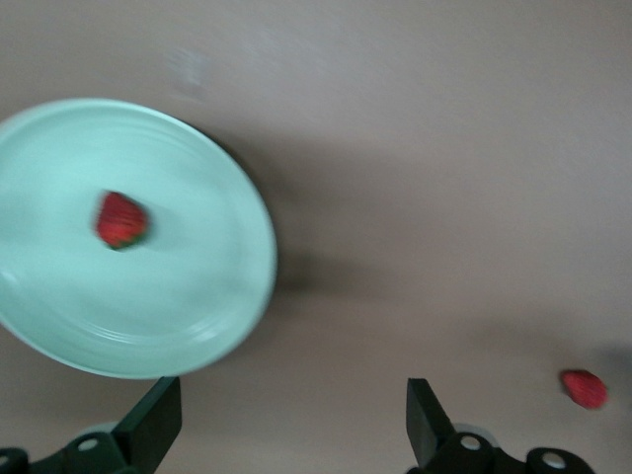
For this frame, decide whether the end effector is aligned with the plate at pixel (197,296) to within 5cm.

nope

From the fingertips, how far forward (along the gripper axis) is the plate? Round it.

13cm

